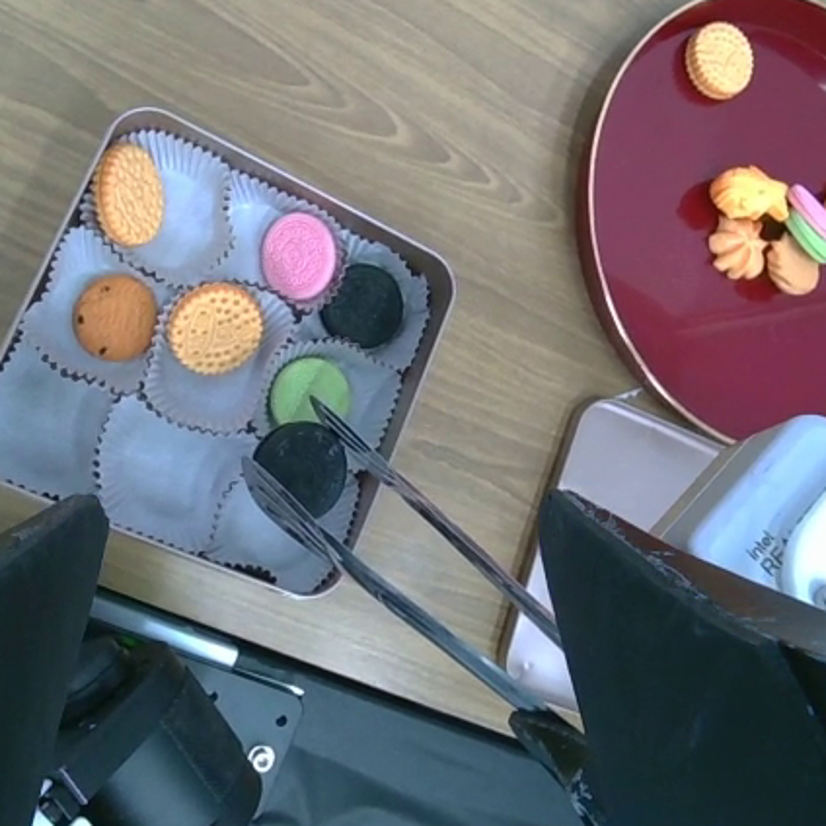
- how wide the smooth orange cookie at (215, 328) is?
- Looks like 4.7 cm.
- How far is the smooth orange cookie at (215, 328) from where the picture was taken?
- 37.6 cm from the camera.
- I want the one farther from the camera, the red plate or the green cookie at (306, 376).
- The red plate, I'd say.
